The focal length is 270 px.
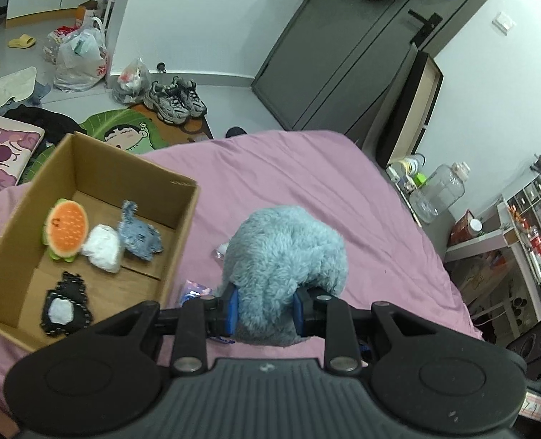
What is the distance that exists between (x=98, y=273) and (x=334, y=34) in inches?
54.33

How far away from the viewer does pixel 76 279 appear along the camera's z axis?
7.89 inches

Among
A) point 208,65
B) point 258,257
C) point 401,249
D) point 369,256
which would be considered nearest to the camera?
point 258,257

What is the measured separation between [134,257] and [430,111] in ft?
3.626

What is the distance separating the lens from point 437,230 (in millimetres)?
752

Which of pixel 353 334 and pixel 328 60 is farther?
pixel 328 60

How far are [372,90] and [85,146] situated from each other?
1.165 metres

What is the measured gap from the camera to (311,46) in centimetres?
118.0

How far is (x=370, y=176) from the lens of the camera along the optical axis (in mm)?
607

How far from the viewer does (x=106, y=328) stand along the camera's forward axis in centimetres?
7.1

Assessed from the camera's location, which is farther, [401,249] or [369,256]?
[401,249]

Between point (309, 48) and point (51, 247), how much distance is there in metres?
1.433

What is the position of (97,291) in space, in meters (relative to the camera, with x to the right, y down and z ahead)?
(-0.178, 0.073, 0.225)

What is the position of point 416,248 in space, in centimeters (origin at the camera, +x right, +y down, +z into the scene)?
(33.4, 6.6, 54.5)

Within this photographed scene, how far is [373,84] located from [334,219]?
911 millimetres

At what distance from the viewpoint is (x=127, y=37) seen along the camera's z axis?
2.683ft

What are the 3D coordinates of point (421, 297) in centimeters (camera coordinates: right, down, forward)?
(30.4, 15.5, 46.0)

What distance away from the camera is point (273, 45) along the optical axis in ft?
4.345

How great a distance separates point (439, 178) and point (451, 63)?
1.851 ft

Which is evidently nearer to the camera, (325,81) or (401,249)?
(401,249)

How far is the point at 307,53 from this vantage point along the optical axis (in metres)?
1.215

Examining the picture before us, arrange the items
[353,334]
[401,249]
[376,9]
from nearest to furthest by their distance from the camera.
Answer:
[353,334]
[401,249]
[376,9]

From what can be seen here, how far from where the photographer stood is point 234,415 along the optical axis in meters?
0.043
